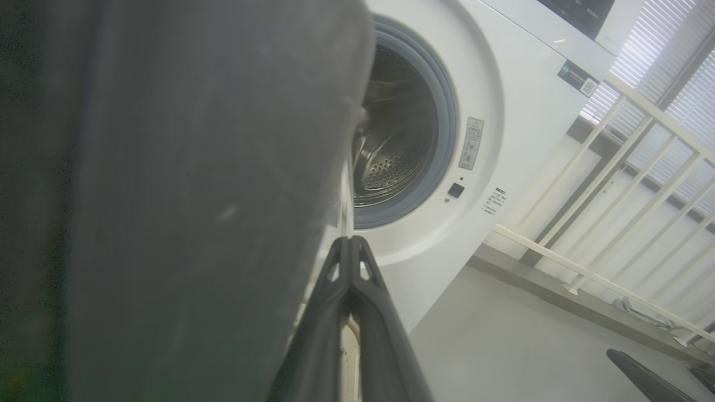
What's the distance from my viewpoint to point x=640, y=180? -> 4.4 ft
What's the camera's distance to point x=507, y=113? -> 1.3 ft
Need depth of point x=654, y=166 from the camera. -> 4.3 ft
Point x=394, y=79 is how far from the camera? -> 1.4 ft
